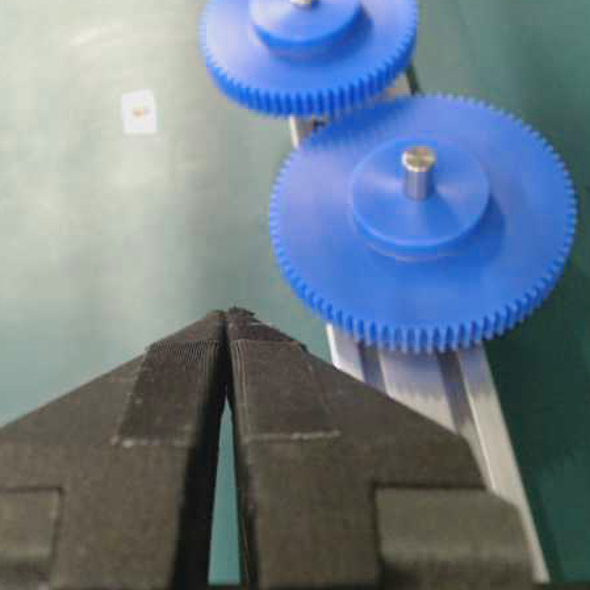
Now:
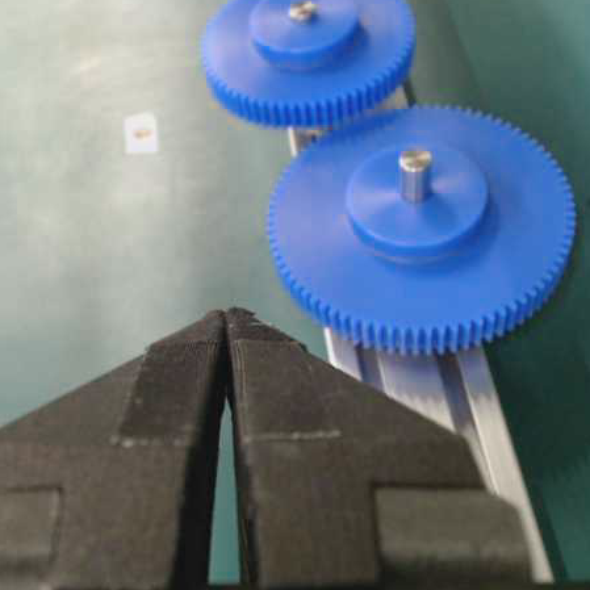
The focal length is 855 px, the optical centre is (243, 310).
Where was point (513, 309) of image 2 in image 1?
[513, 309]
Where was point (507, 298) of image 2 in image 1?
[508, 299]
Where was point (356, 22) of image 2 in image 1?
[359, 9]
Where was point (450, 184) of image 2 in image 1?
[452, 183]
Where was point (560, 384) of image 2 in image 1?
[557, 378]
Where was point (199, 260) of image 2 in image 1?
[199, 247]
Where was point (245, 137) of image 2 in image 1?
[244, 117]
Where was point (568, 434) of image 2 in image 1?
[564, 429]
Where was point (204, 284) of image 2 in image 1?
[204, 272]
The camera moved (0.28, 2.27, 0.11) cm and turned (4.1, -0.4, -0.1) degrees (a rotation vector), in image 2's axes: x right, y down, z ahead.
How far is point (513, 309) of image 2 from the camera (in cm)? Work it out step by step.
Same point in image 1: (513, 309)
Lens distortion: small
Without the rotation = (513, 309) rotated by (-4.1, 0.4, 0.1) degrees = (520, 371)
Shift in y = 371 - 309 = 62 px
Pixels from centre = 371 - 310 = 61 px
Depth = (focal length · move down - pixels from centre · move ahead) / shift = (855 · 2.27 - 61 · 0.11) / 62 = (1940.85 - 6.71) / 62 = 1934.14 / 62 = 31.2 cm
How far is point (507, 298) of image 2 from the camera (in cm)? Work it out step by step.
Same point in image 1: (508, 299)
Lens distortion: small
Without the rotation = (508, 299) rotated by (-4.1, 0.4, 0.1) degrees = (515, 361)
Shift in y = 361 - 298 = 63 px
Pixels from centre = 361 - 310 = 51 px
Depth = (focal length · move down - pixels from centre · move ahead) / shift = (855 · 2.27 - 51 · 0.11) / 63 = (1940.85 - 5.61) / 63 = 1935.24 / 63 = 30.7 cm
